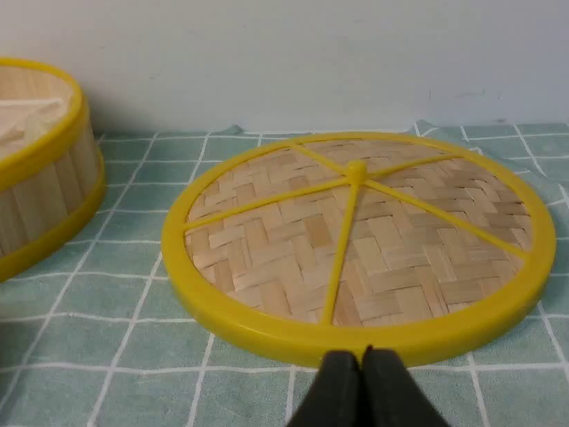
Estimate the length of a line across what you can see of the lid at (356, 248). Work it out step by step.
Real size ≈ 22.4 cm
Endpoints: (164, 254), (554, 242)
Size in pixels = sqrt((554 - 164)^2 + (254 - 242)^2) = 390 px
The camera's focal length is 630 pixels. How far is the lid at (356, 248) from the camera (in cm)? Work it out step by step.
Depth = focal length * real size / size in pixels = 630 * 22.4 / 390 = 36.2 cm
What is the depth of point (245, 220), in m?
0.383
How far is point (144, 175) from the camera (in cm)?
48.4
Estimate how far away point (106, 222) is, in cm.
42.9
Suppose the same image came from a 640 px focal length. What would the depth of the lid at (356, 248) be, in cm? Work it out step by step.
Depth = focal length * real size / size in pixels = 640 * 22.4 / 390 = 36.8 cm
